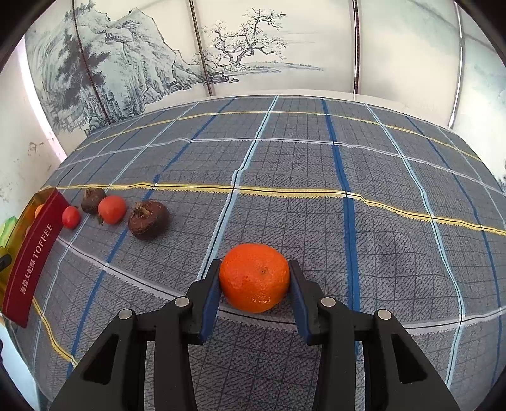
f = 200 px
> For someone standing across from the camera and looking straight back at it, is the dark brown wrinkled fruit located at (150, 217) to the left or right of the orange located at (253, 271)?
right
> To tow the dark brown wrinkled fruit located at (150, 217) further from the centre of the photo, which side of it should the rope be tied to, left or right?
left
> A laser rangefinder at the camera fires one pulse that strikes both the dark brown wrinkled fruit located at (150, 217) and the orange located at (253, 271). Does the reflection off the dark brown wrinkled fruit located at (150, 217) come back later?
yes
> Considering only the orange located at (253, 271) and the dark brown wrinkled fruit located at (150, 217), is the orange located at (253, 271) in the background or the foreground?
the foreground
